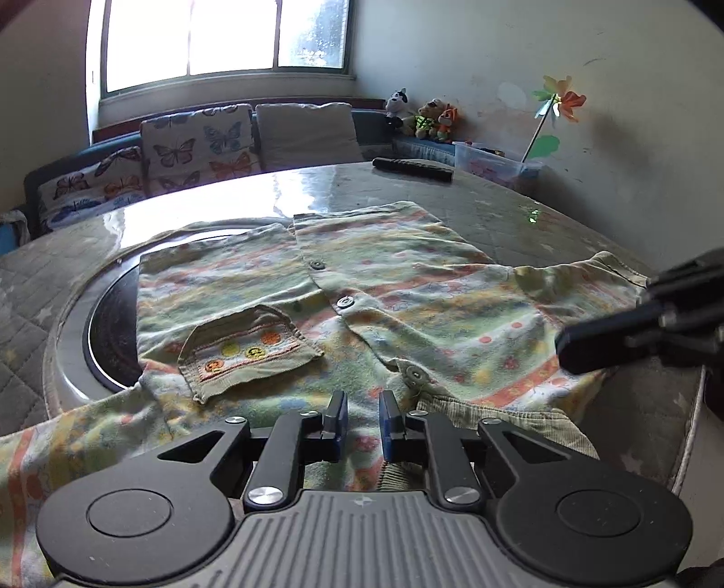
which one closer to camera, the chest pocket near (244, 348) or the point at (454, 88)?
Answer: chest pocket near (244, 348)
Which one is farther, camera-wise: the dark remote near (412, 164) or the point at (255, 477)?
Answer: dark remote near (412, 164)
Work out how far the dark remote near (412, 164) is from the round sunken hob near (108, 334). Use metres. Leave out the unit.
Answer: 0.606
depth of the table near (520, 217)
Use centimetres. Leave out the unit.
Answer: 48.2
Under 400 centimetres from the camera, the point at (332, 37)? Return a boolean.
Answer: True
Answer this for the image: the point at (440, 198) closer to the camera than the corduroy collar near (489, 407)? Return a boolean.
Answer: False
